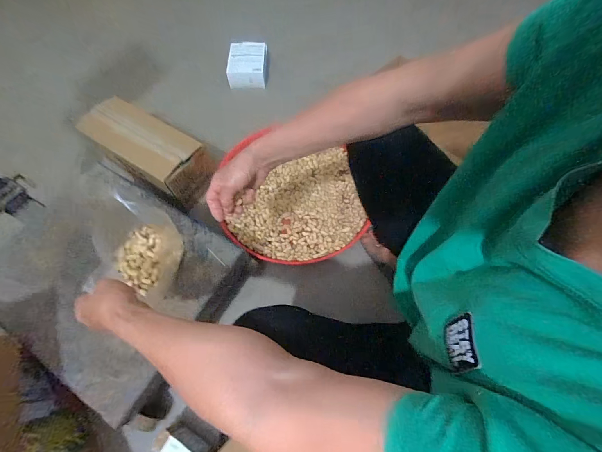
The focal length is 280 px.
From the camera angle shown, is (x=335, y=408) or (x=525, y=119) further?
(x=525, y=119)

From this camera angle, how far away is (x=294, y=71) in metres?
1.292

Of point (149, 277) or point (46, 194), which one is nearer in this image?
point (149, 277)

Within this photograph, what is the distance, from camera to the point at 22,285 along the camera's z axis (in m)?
0.615

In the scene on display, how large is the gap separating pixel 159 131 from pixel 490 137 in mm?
856

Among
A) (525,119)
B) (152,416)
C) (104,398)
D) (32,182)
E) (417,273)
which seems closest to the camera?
(525,119)

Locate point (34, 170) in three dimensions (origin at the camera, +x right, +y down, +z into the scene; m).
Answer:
(-0.714, -0.148, 0.746)

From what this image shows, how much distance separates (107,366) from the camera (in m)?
0.544

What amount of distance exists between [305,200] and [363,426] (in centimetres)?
74.6

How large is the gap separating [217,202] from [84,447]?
60.7 cm

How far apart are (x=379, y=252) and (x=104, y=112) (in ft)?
3.124

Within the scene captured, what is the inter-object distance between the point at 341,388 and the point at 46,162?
3.160 ft

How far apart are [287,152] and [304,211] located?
43.7 cm

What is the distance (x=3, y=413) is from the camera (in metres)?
0.510

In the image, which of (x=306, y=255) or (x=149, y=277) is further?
(x=306, y=255)

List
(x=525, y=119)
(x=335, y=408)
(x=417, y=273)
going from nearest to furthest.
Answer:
(x=335, y=408), (x=525, y=119), (x=417, y=273)

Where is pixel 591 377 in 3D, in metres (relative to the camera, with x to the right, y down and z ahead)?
(0.124, 0.064, 0.119)

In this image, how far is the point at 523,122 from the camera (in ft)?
0.752

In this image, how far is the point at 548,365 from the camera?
0.435 feet

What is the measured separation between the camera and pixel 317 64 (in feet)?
4.181

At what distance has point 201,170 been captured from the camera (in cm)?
84.6

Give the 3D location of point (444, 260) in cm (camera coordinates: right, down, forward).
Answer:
(14.2, 3.4, 27.5)

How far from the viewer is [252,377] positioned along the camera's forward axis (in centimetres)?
22.0
